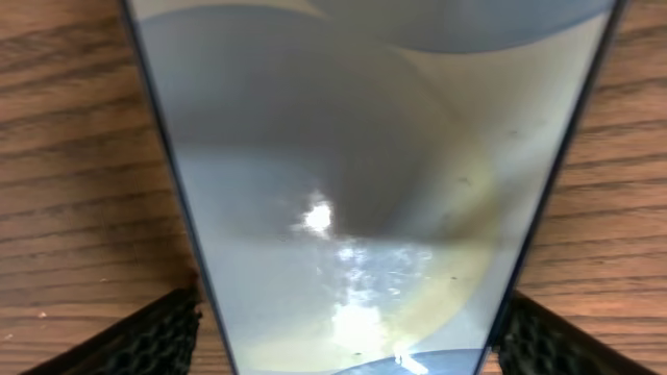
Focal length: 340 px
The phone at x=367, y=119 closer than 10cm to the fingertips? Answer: Yes.
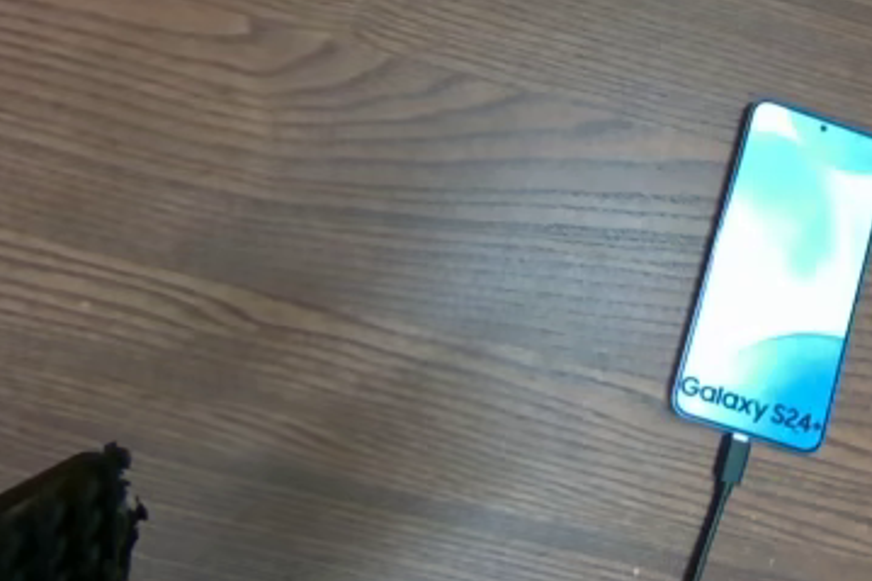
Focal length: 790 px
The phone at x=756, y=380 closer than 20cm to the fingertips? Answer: No.
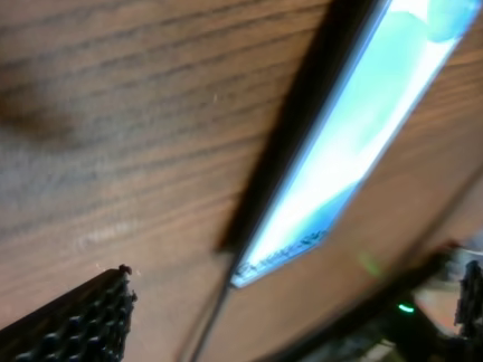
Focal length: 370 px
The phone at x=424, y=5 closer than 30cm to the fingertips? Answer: Yes.
